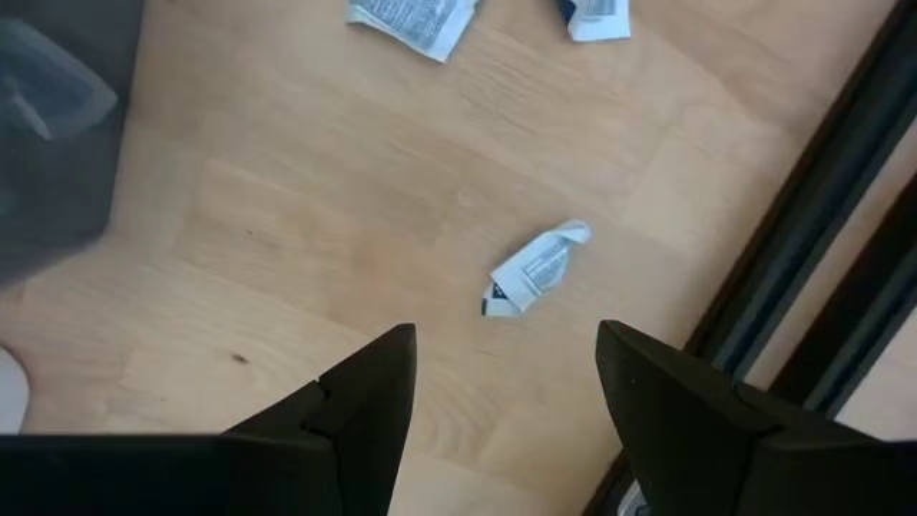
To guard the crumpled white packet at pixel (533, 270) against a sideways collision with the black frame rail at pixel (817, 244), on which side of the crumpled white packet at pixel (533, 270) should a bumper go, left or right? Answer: Right
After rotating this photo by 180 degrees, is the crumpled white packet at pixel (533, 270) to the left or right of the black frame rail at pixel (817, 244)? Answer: Right
